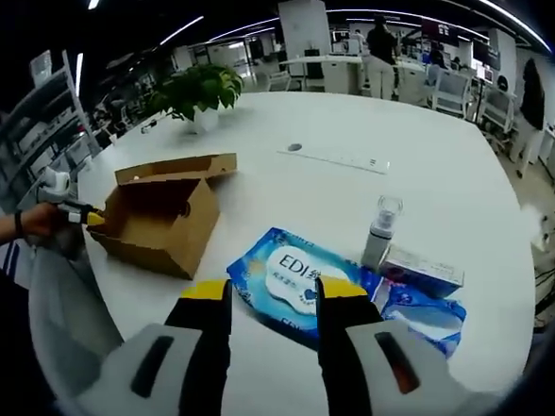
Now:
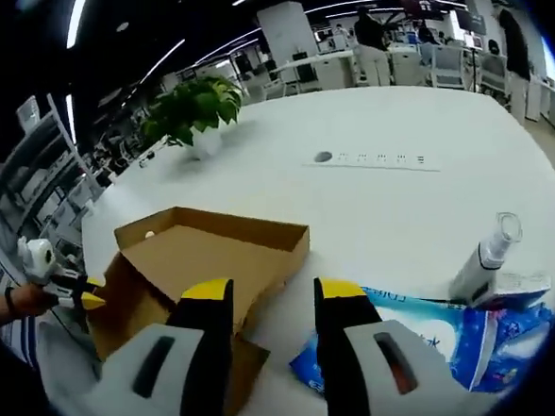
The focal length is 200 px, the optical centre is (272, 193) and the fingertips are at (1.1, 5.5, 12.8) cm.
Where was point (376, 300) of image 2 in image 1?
[293, 242]
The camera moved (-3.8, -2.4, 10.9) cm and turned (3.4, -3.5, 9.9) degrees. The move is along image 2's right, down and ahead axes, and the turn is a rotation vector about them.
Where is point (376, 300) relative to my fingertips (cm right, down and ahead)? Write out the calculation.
Same point in image 1: (293, 242)
Lens distortion: too large to triangulate
Depth ≈ 14.7 cm
Right of the camera ≈ 9.6 cm
Down from the camera ≈ 10.0 cm
Offset = (right, down, depth) - fingertips = (9.6, 10.0, 14.7) - (1.1, 5.5, 12.8) = (8.5, 4.5, 1.9) cm
If I closed now, would that point be between the fingertips? no
